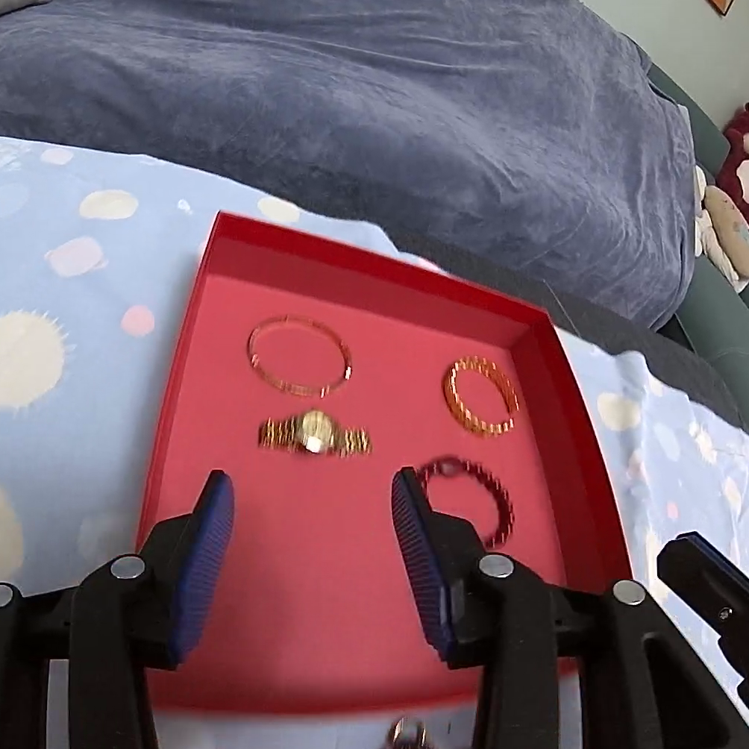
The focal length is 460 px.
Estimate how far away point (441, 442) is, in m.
0.263
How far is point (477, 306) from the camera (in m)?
0.302
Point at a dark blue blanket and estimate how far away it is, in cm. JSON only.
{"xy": [307, 41], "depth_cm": 84.4}
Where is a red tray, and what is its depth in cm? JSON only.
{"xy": [311, 627], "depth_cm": 17.6}
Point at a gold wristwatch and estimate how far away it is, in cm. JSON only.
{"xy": [311, 432], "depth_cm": 22.2}
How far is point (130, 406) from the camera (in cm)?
21.4
